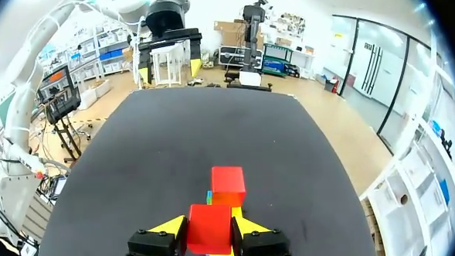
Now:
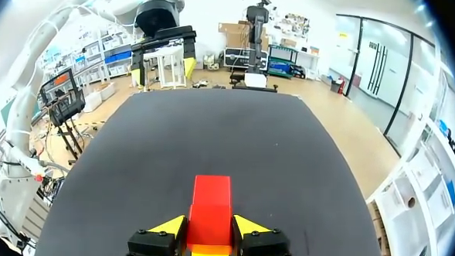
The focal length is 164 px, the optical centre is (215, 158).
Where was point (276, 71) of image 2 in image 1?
[271, 70]
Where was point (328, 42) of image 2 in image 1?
[323, 42]
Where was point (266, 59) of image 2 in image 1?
[260, 58]
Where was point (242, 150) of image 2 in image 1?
[243, 146]
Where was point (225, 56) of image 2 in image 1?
[220, 54]
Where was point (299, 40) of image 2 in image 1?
[294, 39]
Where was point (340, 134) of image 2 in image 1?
[333, 132]
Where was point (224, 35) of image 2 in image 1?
[219, 33]
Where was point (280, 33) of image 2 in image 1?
[276, 32]
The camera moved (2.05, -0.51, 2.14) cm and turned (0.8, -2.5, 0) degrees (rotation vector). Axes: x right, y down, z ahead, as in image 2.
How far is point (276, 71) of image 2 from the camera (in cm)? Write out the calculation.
Same point in image 1: (271, 70)
Lens distortion: too large to triangulate
Estimated depth ≈ 317.3 cm
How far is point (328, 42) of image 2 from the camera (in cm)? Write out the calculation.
Same point in image 1: (323, 42)
Lens distortion: too large to triangulate
Estimated depth ≈ 277.6 cm
